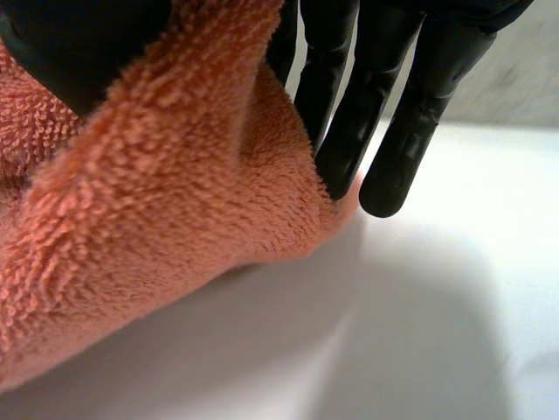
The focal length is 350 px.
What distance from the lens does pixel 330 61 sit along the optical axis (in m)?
0.131

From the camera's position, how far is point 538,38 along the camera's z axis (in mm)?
480

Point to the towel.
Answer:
[158, 201]

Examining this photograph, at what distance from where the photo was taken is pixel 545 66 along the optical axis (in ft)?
1.599

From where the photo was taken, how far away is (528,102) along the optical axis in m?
0.511

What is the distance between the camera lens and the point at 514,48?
1.630ft

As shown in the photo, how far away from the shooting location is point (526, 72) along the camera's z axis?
0.500m

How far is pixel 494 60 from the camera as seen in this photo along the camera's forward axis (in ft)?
1.684
